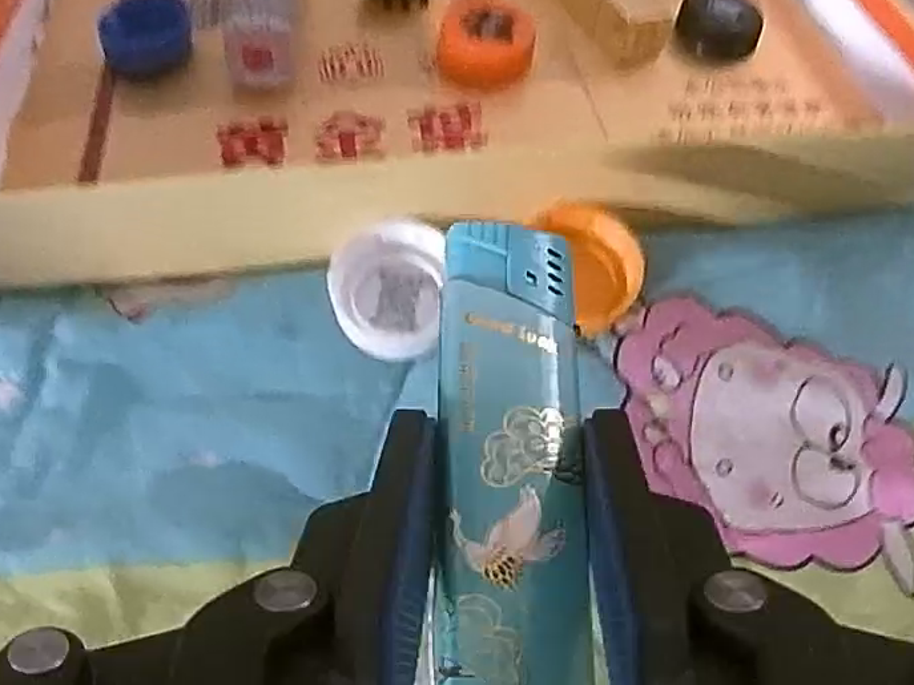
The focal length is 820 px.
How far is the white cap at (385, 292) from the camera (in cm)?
18.6
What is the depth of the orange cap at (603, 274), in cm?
19.4
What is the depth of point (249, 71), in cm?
23.2
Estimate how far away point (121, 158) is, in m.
0.212
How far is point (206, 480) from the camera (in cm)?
15.4
